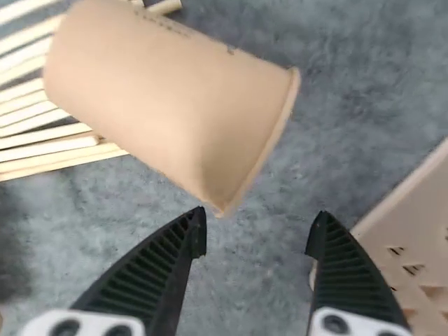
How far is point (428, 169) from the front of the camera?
0.190 metres

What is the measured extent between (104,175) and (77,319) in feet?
0.434

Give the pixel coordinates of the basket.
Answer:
(413, 231)

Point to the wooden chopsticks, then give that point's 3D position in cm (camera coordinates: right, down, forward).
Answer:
(42, 134), at (-10.3, -1.8, 18.5)

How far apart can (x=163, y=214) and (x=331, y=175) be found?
0.108 m

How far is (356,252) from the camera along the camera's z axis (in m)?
0.104

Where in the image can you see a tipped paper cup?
(168,105)

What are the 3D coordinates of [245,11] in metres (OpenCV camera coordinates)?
(0.013, -0.080, 0.167)

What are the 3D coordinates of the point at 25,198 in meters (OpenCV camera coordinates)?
(-0.122, 0.021, 0.201)

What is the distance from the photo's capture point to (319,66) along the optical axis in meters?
0.176

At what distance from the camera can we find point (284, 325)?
0.232 m

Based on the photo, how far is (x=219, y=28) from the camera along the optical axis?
17.0cm

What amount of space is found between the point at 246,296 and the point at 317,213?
0.078 m

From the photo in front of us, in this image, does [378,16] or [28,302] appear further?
[28,302]

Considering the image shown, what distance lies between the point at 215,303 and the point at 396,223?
13.2cm

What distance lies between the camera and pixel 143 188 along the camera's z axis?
198 millimetres

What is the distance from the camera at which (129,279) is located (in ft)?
0.298

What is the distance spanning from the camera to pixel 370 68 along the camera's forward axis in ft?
0.577
